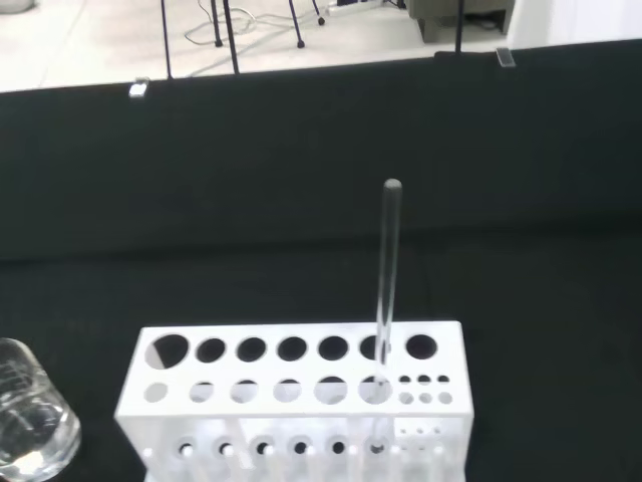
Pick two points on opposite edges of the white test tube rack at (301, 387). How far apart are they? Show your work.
True size ≈ 22.7 cm
Edge pixels: (118, 401), (471, 401)
Size in the image = 471 - 118 = 353 px
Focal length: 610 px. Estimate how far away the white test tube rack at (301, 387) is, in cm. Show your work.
Depth = focal length * true size / size in the image = 610 * 22.7 / 353 = 39.2 cm
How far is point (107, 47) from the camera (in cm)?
252.6
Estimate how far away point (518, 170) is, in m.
0.666
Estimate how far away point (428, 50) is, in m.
2.317
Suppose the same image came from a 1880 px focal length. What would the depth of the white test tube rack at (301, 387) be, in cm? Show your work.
Depth = focal length * true size / size in the image = 1880 * 22.7 / 353 = 120.9 cm
